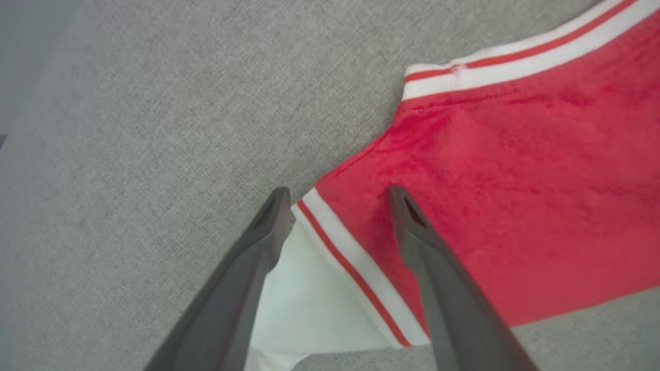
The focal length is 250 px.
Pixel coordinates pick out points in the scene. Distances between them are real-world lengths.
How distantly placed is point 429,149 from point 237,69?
4.05 inches

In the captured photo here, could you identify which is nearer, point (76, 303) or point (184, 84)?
point (184, 84)

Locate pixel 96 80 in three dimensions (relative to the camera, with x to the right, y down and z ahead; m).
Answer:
(-0.138, -0.058, 0.143)

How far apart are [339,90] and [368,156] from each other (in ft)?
0.119

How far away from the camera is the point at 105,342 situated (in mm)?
166

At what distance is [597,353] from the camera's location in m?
0.141

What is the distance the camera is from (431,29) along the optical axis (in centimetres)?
11.5

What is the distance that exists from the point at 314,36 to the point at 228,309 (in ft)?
0.393

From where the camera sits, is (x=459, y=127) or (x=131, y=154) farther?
(x=131, y=154)

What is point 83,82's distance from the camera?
0.145m

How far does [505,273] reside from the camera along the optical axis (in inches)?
4.48

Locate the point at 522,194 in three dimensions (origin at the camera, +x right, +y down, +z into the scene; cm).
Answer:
(8.6, 0.8, 11.1)

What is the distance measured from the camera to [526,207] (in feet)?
0.365

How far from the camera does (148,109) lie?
13.8 centimetres

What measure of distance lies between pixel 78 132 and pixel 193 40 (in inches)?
3.75

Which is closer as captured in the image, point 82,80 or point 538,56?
point 538,56

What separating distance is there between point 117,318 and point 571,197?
0.881 ft

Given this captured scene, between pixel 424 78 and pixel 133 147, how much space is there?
160mm

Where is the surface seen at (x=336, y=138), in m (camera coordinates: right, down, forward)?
(0.004, -0.020, 0.127)

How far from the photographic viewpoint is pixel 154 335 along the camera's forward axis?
158 millimetres

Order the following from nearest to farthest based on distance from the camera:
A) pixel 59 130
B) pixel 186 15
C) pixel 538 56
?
pixel 538 56 → pixel 186 15 → pixel 59 130

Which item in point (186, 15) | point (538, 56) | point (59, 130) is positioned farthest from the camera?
point (59, 130)

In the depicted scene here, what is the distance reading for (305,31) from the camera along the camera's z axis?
12.2 cm
